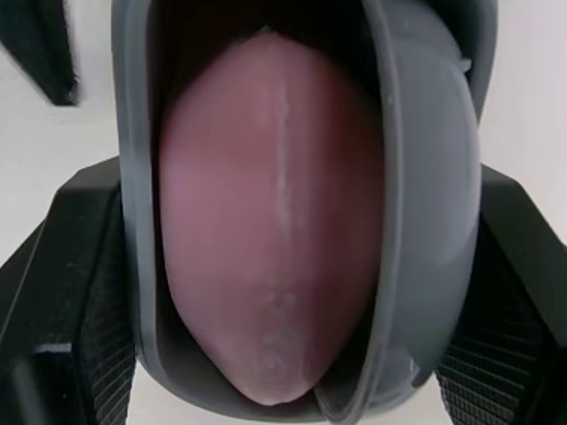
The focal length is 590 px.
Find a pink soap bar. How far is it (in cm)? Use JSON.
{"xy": [270, 143], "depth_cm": 5.7}
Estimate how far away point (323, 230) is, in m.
0.058
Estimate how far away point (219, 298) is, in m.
0.062
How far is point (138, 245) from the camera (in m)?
0.066
